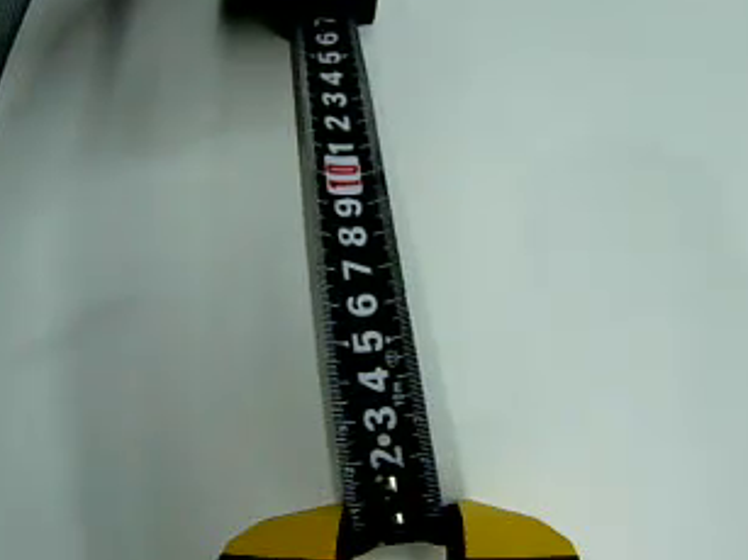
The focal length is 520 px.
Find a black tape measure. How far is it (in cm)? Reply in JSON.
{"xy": [391, 495], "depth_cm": 10.5}
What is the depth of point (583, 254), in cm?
14.8
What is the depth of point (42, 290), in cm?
15.7
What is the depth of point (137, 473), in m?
0.13
